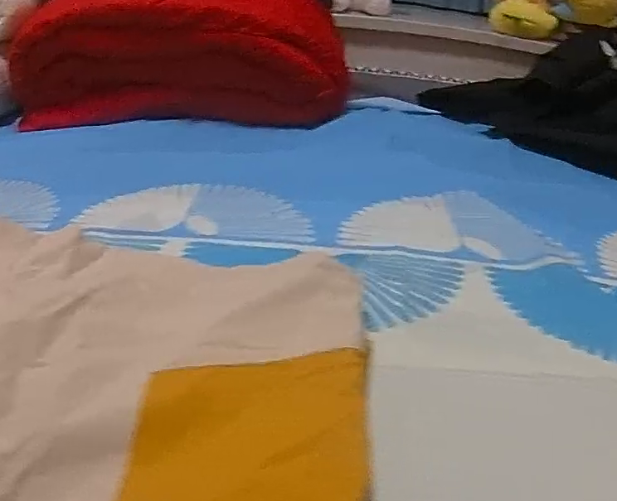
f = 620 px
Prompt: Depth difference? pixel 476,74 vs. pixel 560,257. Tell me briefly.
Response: The gap is 81.1 centimeters.

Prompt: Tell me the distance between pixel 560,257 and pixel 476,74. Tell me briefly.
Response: Close to 93.6 centimeters.

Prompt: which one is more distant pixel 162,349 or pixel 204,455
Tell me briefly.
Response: Probably pixel 162,349.

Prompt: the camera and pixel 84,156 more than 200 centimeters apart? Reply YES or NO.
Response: NO

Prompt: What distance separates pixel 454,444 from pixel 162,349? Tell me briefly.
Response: It's about 19.8 centimeters.

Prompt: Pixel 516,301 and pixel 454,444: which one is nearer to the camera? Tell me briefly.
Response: Pixel 454,444 is the nearer one.

